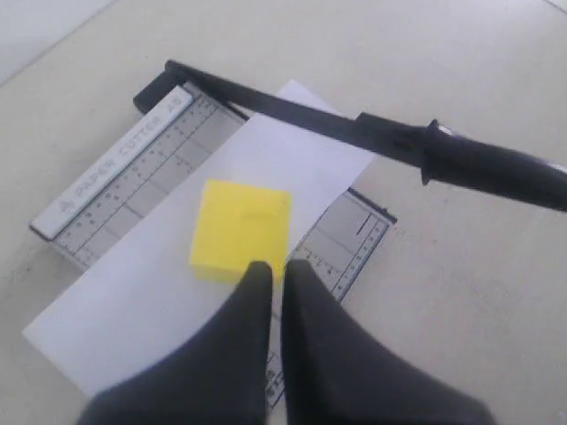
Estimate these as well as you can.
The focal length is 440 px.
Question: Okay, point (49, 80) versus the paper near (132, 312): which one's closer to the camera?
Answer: paper near (132, 312)

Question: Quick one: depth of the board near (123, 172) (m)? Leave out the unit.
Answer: 0.349

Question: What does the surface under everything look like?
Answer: It is a plain, pale beige-grey flat surface.

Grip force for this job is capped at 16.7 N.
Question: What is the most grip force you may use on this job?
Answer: 16.7 N

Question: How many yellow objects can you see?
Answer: Just one.

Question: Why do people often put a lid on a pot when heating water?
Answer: A lid keeps heat and steam in, so the water boils sooner.

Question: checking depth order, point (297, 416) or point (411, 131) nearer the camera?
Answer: point (297, 416)

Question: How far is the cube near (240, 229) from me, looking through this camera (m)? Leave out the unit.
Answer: 0.295

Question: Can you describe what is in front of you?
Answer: A paper cutter with a raised black arm lies on a pale surface, with a white sheet of paper across its base. A yellow square object rests on the paper. The dark, blurry tips of my gripper reach in from the bottom.

